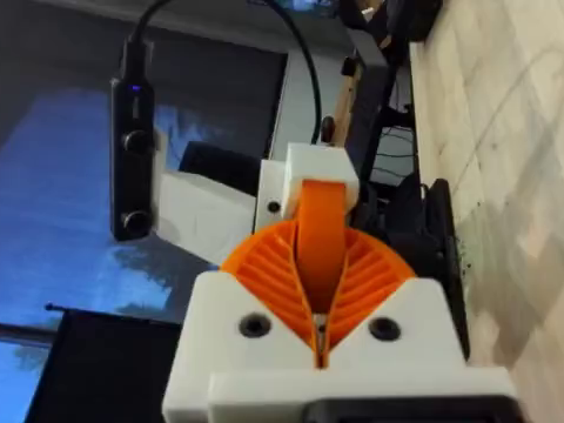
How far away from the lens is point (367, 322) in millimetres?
141

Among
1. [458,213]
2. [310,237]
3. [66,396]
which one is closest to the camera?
[310,237]

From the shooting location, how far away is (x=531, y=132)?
328 millimetres

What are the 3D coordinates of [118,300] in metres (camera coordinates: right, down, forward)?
(-0.837, 0.455, 2.261)

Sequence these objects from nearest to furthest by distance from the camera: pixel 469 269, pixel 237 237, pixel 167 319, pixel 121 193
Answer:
pixel 237 237 < pixel 121 193 < pixel 469 269 < pixel 167 319

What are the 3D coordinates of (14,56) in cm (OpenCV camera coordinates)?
(-164.9, -95.8, 273.8)

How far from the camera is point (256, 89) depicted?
2805mm

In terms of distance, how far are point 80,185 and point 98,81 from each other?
28.40 inches

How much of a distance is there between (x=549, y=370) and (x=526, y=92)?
0.220 metres

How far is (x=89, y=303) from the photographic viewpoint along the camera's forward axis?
2.240m

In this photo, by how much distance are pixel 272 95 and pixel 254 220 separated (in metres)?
2.622

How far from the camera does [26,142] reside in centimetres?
253.2

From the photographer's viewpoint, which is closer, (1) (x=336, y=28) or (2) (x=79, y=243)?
(2) (x=79, y=243)

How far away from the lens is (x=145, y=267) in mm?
2346

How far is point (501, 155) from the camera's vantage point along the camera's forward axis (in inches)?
14.50

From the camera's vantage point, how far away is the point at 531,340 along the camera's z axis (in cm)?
28.6

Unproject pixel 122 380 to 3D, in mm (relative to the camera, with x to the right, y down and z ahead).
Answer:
(-603, 642, 1681)

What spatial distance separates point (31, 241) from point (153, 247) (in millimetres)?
612

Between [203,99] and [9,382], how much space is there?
1.820 m

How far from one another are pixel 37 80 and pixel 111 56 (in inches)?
18.02

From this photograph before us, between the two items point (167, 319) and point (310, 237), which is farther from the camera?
point (167, 319)

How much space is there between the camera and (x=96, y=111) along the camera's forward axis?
2.673 m

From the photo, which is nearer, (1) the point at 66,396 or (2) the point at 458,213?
(2) the point at 458,213
